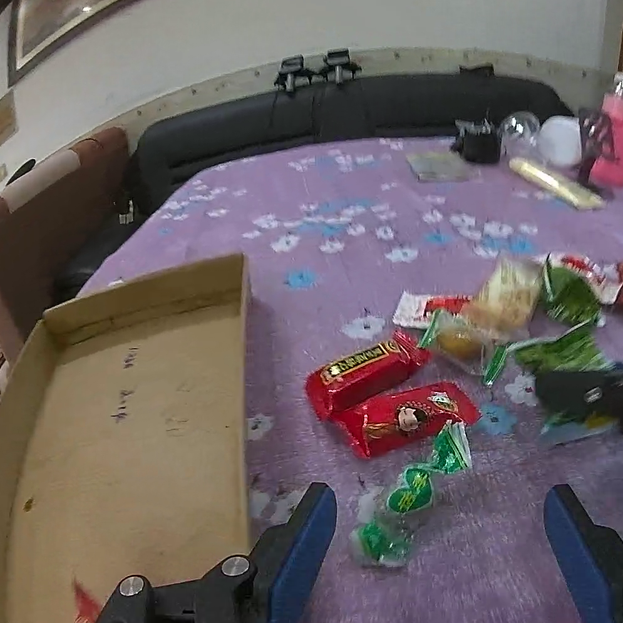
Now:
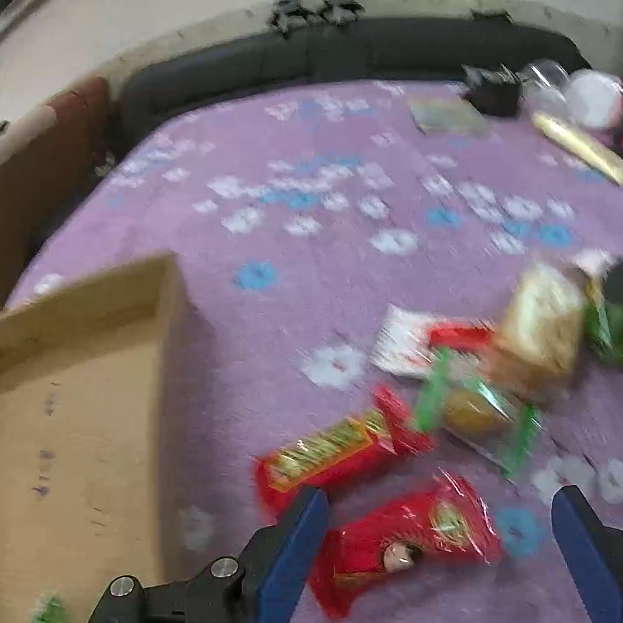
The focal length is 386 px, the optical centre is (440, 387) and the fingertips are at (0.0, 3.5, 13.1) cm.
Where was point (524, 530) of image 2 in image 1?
[499, 417]
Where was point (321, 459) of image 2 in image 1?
[357, 366]
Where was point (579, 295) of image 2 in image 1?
[536, 278]
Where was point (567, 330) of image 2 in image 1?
[525, 297]
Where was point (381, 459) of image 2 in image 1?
[397, 367]
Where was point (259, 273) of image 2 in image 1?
[302, 276]
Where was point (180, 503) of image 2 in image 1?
[247, 412]
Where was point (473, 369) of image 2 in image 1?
[459, 319]
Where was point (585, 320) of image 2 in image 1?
[539, 291]
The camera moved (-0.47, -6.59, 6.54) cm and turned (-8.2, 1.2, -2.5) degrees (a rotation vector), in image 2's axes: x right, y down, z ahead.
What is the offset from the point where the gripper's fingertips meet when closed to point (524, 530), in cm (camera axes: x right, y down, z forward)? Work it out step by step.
Same point in image 1: (499, 417)
Lens distortion: small
With the camera's turn undone = (499, 417) rotated by (8.2, -1.2, 2.5) degrees = (491, 364)
Disparity in y = 364 - 530 = -166 px
Pixels from centre = 364 - 387 = -23 px
Depth = (focal length * move down - pixels from centre * move ahead) / disparity = (386 * (-6.59) - (-23) * 6.54) / (-166) = (-2543.74 - (-150.42)) / (-166) = -2393.32 / (-166) = 14.4 cm
Right of the camera ≈ 3.4 cm
Down from the camera ≈ 5.7 cm
From the fingertips = (right, down, depth) - fingertips = (3.4, 5.7, 14.4) - (0.0, 3.5, 13.1) = (3.4, 2.2, 1.3) cm
Is that point where the fingertips would close? no
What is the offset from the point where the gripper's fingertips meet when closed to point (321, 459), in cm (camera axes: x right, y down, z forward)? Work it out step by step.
Same point in image 1: (357, 366)
Lens distortion: small
With the camera's turn undone = (357, 366) rotated by (8.2, -1.2, 2.5) degrees = (349, 306)
Disparity in y = 306 - 459 = -153 px
Pixels from centre = 306 - 387 = -81 px
Depth = (focal length * move down - pixels from centre * move ahead) / disparity = (386 * (-6.59) - (-81) * 6.54) / (-153) = (-2543.74 - (-529.74)) / (-153) = -2014 / (-153) = 13.2 cm
Right of the camera ≈ -4.2 cm
Down from the camera ≈ 2.6 cm
From the fingertips = (right, down, depth) - fingertips = (-4.2, 2.6, 13.2) - (0.0, 3.5, 13.1) = (-4.2, -0.9, 0.1) cm
Is that point where the fingertips would close? maybe
